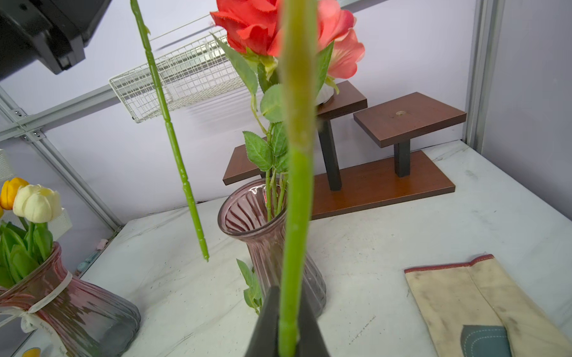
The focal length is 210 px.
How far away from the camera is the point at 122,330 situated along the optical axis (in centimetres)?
39.4

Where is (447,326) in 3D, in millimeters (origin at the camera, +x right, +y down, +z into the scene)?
(210, 179, 282)

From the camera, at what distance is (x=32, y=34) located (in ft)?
0.420

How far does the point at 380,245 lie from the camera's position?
412 mm

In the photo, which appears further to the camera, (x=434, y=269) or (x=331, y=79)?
(x=434, y=269)

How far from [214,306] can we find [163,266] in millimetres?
220

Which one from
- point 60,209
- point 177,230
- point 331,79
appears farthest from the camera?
point 177,230

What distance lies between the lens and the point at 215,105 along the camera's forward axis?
560 millimetres

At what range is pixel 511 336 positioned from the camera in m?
0.254

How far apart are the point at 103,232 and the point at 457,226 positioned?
107.7 cm

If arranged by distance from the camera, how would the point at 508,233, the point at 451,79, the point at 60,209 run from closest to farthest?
the point at 60,209
the point at 508,233
the point at 451,79

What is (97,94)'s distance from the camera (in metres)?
0.543

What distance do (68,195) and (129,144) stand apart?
30.2cm

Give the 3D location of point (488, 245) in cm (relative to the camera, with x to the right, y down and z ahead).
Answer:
(33.1, 10.2, 35.4)

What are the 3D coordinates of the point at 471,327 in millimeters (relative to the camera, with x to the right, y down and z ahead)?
(234, 176, 274)

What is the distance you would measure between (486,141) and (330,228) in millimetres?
435

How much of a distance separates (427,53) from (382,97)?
0.120 meters

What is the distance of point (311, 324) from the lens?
0.071 m

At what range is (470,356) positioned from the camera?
0.839 feet

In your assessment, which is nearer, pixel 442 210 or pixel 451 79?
pixel 442 210

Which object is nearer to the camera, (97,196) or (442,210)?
(442,210)

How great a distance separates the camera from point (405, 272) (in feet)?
1.142
